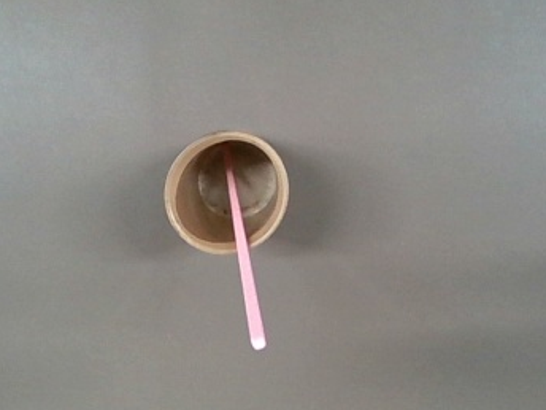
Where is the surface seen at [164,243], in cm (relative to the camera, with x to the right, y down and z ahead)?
(-9.5, 3.4, 53.3)

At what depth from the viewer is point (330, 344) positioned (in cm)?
54.4

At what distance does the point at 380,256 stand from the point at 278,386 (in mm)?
148

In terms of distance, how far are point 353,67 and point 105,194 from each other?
236mm

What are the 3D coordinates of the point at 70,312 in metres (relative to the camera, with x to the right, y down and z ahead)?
(-0.181, 0.096, 0.541)

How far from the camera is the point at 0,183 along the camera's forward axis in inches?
20.75

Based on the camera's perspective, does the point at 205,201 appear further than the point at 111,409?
No

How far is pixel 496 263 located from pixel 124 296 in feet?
1.068

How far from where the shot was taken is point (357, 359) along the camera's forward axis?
1.789 ft

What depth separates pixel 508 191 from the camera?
1.730 feet

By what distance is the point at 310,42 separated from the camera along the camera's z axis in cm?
51.3

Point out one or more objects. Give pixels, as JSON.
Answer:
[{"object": "brown cup", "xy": [219, 193]}]

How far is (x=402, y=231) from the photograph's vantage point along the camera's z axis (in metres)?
0.532

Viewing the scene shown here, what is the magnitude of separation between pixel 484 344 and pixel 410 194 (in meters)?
0.150

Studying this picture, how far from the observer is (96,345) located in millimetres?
544

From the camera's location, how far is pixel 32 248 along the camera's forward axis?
0.534m

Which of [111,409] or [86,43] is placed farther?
[111,409]
